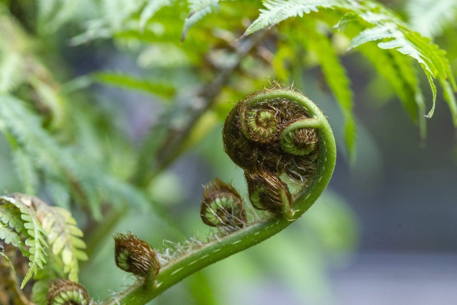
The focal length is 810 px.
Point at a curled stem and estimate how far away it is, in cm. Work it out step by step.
Pixel: (266, 221)
Opposite edges: (144, 302), (324, 115)
Apparent size = √((324 − 144)² + (302 − 115)²) = 260 px
Real size ≈ 9.2 cm
Depth = focal length × real size / apparent size = 810 × 9.2 / 260 = 28.7 cm
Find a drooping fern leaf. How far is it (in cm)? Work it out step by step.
Pixel: (62, 236)
Opposite edges: (34, 197), (77, 281)
Apparent size = √((77 − 34)² + (281 − 197)²) = 94 px
Real size ≈ 3.6 cm
Depth = focal length × real size / apparent size = 810 × 3.6 / 94 = 31.0 cm
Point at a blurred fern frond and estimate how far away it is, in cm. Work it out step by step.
Pixel: (136, 83)
Opposite edges: (94, 75), (175, 91)
Apparent size = √((175 − 94)² + (91 − 75)²) = 83 px
Real size ≈ 4.9 cm
Depth = focal length × real size / apparent size = 810 × 4.9 / 83 = 47.8 cm
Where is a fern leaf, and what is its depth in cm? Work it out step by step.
Pixel: (335, 81)
Opposite edges: (313, 24), (352, 156)
Apparent size = √((352 − 313)² + (156 − 24)²) = 138 px
Real size ≈ 6.6 cm
Depth = focal length × real size / apparent size = 810 × 6.6 / 138 = 38.7 cm
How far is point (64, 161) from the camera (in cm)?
40.6
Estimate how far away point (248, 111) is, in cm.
28.6
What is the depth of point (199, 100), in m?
0.479
